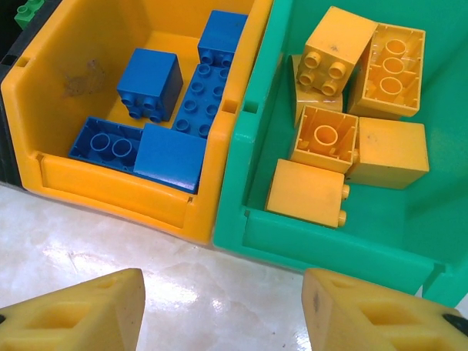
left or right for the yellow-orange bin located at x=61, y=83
left
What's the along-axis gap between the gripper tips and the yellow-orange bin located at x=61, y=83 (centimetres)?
11.6 centimetres
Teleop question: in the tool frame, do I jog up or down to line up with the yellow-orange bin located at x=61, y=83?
up
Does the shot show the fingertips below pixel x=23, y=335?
no
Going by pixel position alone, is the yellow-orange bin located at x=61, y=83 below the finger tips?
no
